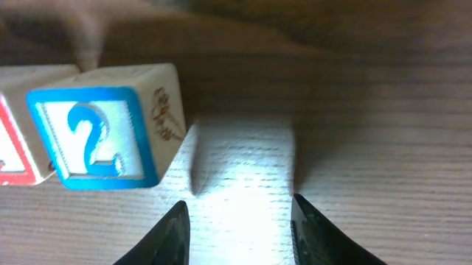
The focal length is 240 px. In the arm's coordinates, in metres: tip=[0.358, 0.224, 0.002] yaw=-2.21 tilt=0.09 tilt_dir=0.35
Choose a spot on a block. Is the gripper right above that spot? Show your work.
Block: pixel (107, 112)
Spot straight below the gripper: (235, 200)
Offset right in the picture ≈ -0.028 m
Offset up in the picture ≈ 0.050 m
Picture right, in the arm's axes = (cos(yaw), sin(yaw)) = (cos(-2.21), sin(-2.21)) = (-0.597, -0.803)
Picture up, in the arm's axes = (-sin(yaw), cos(yaw)) = (0.803, -0.597)
Move = offset right × picture right + offset up × picture up = -0.028 × (-0.597, -0.803) + 0.050 × (0.803, -0.597) = (0.057, -0.007) m
Target = tip + move = (0.358, 0.224) + (0.057, -0.007) = (0.415, 0.217) m
Length of the move = √(0.057² + (-0.007)²) = 0.057 m
Lined up (within 0.02 m)? 0.057 ≥ 0.02, so no
